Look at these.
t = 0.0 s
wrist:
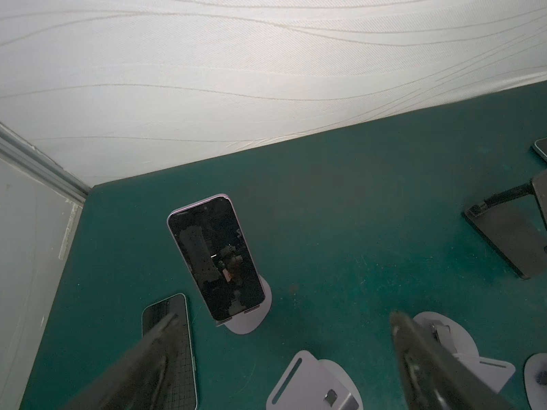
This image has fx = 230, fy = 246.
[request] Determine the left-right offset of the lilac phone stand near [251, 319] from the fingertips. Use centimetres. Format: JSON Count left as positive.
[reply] {"left_cm": 4.6}
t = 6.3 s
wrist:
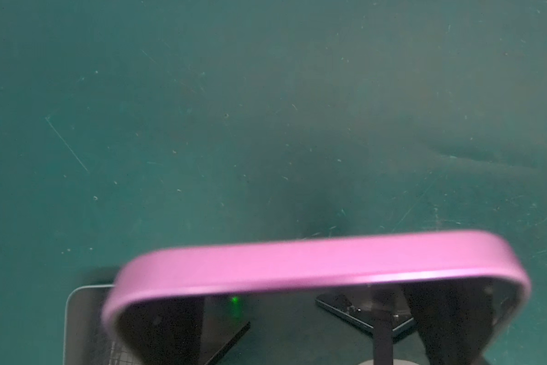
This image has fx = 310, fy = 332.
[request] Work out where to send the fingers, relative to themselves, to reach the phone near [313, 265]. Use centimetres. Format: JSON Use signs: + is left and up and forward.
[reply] {"left_cm": 0.0, "up_cm": 5.3, "forward_cm": -2.3}
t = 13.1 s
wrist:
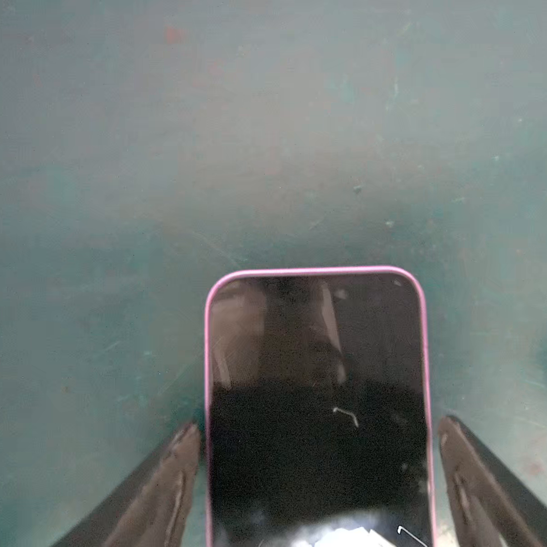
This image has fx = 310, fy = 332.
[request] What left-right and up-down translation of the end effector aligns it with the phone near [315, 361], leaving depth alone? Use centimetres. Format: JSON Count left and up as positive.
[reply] {"left_cm": 0.0, "up_cm": 1.3}
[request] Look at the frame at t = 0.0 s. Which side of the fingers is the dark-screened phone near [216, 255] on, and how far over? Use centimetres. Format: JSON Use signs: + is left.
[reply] {"left_cm": 7.7}
